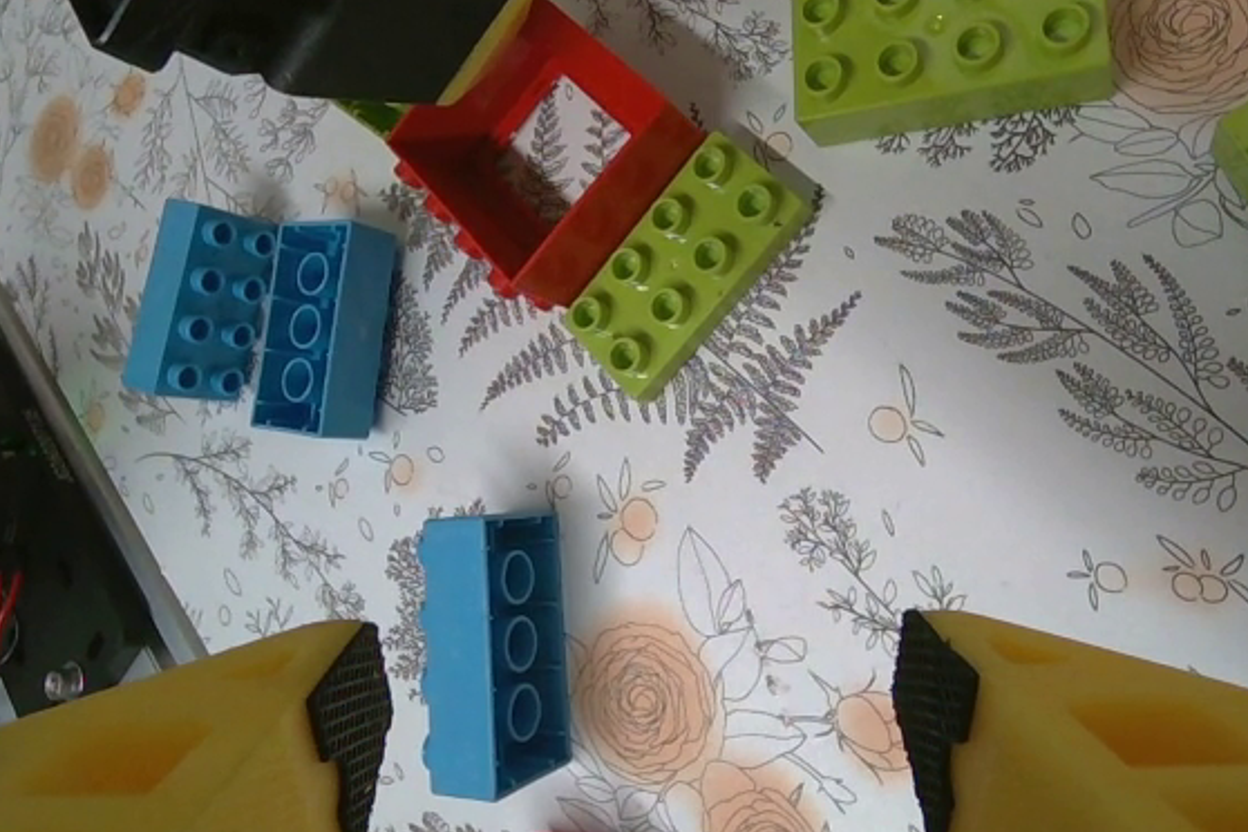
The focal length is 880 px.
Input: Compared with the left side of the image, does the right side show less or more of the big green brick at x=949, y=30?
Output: More.
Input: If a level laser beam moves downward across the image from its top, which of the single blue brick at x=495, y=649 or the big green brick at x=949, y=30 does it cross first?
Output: The big green brick.
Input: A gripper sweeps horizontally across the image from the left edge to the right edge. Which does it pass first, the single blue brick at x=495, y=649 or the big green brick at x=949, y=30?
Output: The single blue brick.
